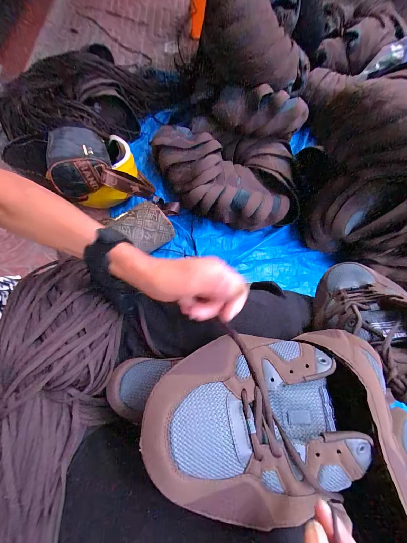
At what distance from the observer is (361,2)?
0.79 metres

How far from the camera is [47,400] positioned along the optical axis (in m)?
0.24

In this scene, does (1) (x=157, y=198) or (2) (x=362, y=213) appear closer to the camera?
(2) (x=362, y=213)

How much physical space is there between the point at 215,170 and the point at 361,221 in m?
0.42

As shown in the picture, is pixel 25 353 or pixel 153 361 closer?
pixel 25 353

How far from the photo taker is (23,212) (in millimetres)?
249

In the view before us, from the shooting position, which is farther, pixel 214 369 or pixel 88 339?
pixel 88 339

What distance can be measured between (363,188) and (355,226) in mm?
98

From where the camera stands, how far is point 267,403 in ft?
0.68

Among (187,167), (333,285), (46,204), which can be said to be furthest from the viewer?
(187,167)

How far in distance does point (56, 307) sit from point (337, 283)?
0.41 meters

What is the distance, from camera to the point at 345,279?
386 millimetres

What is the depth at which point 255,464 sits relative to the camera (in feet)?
0.62

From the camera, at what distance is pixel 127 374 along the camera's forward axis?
0.916 ft

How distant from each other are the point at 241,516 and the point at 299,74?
1.06m

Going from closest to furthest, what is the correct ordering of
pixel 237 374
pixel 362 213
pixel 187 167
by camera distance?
1. pixel 237 374
2. pixel 362 213
3. pixel 187 167

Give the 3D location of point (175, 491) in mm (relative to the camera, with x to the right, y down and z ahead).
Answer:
(-21, 165, 180)

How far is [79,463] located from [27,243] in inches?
28.02

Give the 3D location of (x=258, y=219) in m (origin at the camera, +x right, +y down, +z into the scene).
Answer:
(0.166, -0.159, 0.731)

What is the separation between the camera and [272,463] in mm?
191

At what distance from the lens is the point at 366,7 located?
0.81m

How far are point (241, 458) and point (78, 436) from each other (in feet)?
0.67

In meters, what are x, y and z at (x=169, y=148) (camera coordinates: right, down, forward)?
(-0.113, -0.405, 0.789)
